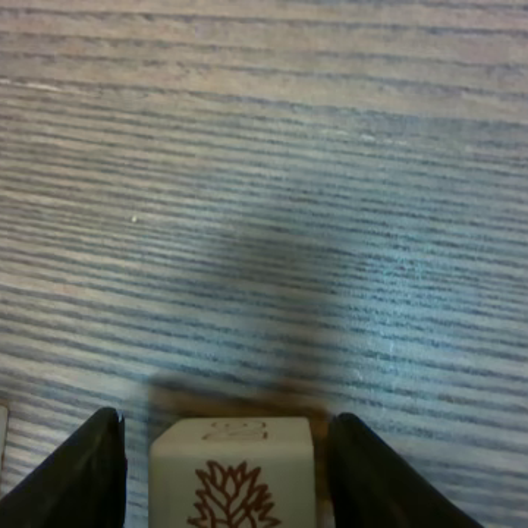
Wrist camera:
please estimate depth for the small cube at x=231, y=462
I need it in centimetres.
Close to 8.4 centimeters.

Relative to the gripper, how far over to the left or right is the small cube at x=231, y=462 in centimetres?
Approximately 0.1 centimeters left.

